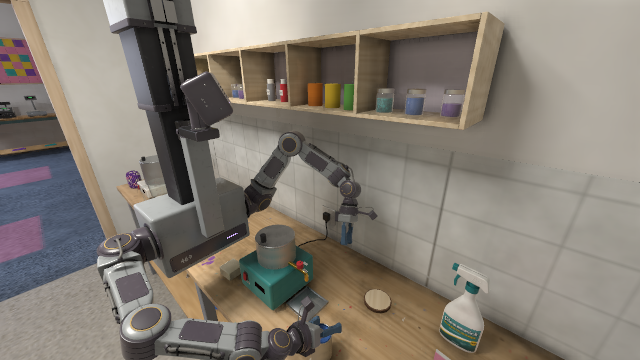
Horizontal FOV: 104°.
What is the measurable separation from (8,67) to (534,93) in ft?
29.31

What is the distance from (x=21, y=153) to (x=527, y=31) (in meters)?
9.10

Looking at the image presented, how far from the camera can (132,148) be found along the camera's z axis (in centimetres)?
226.5

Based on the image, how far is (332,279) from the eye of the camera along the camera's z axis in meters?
1.03

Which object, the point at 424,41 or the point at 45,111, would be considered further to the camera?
the point at 45,111

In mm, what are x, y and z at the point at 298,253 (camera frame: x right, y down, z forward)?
(-84, 286, 981)

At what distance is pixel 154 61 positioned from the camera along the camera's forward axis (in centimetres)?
61.4

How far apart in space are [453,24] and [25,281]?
11.456ft

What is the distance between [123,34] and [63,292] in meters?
2.51

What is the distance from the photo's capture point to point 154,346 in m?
0.50

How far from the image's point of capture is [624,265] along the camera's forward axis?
1.947 ft

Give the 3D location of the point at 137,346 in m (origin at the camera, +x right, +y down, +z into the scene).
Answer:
(-0.347, 0.316, 0.479)

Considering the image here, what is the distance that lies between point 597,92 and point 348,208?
657mm

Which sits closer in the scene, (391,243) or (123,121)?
(391,243)

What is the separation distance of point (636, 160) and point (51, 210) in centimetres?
510.2

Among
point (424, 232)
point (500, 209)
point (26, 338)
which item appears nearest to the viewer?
point (500, 209)

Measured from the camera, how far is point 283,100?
1.10 m

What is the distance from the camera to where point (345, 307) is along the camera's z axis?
2.965 feet

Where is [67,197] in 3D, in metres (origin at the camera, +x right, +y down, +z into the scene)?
(-3.711, 0.257, 3.701)

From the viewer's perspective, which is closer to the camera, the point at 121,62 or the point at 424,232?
the point at 424,232

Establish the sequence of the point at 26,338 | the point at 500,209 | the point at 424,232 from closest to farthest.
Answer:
the point at 500,209
the point at 424,232
the point at 26,338

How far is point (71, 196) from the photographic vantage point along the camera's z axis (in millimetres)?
3731

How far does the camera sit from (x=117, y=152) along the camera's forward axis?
7.193ft
